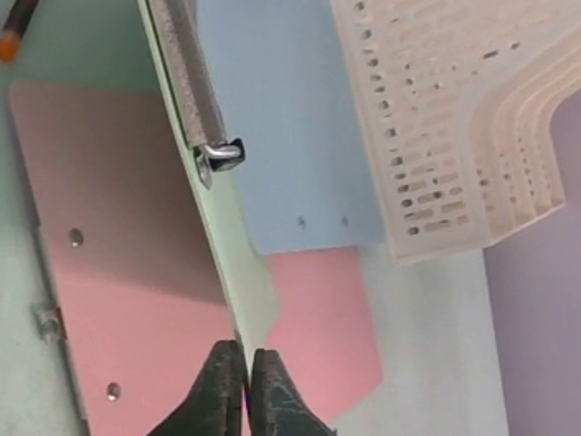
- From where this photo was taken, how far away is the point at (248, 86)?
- It's about 47.7 cm away.
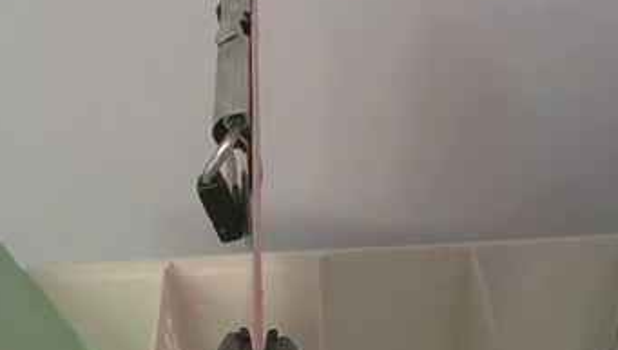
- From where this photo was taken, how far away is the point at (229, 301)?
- It's about 41.7 cm away.
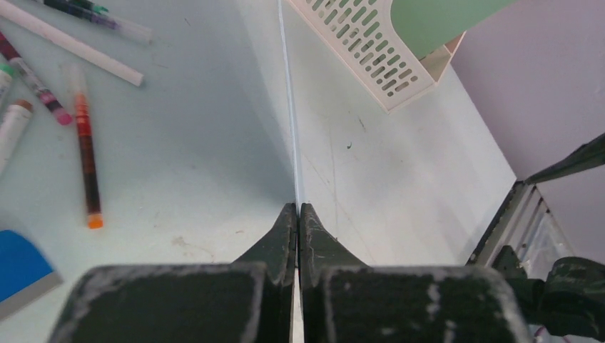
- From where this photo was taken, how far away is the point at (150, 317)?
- It's about 3.2 cm away.
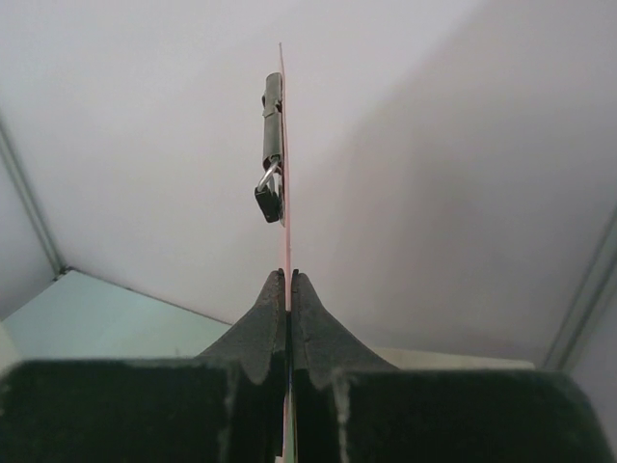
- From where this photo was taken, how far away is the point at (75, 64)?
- It's about 74.6 cm away.
